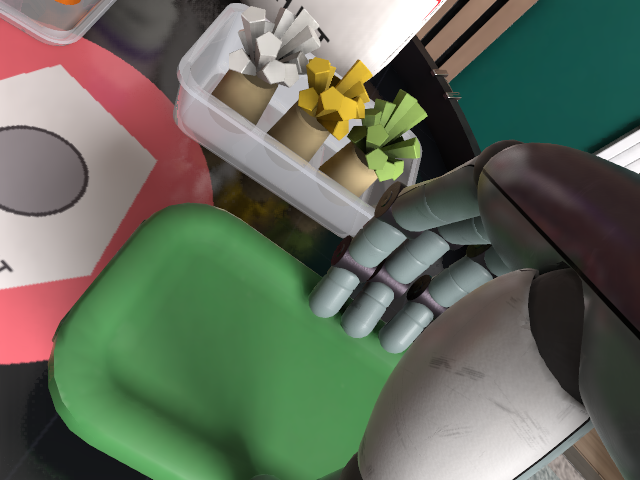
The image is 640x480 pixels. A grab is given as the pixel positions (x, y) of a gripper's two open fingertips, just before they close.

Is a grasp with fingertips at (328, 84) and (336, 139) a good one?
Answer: No

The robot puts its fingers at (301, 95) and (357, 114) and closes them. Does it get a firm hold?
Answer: Yes

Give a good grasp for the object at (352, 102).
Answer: [[298, 121], [361, 103]]

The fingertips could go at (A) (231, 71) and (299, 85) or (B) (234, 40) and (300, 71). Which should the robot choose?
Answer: B

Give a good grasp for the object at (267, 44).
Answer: [[236, 44], [298, 76]]

